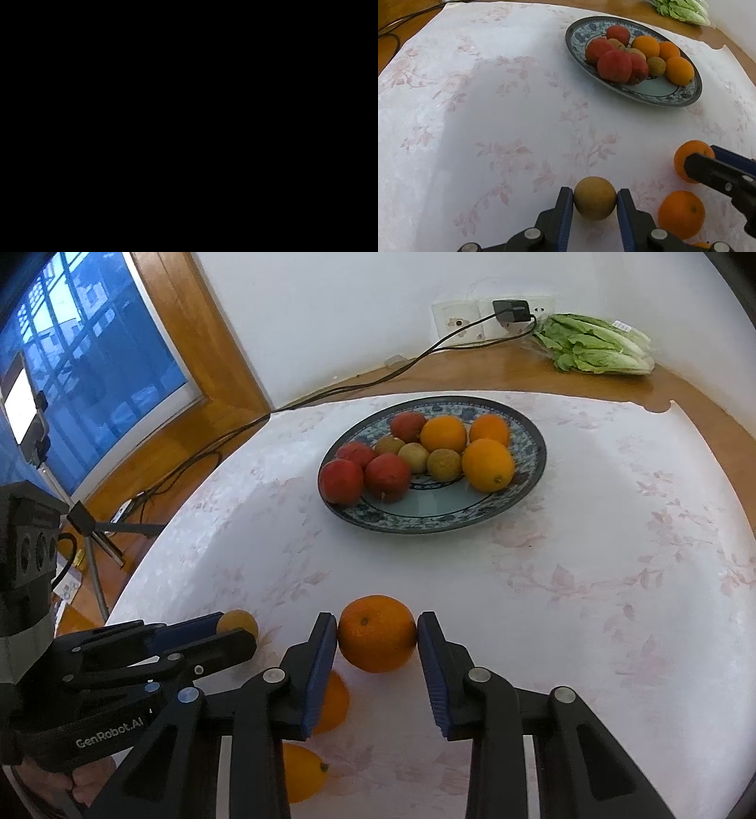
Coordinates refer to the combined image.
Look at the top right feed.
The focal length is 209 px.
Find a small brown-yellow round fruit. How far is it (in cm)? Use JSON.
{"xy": [595, 197], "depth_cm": 11.2}
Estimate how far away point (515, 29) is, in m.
0.231
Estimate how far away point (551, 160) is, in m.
0.148
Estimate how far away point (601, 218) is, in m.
0.115
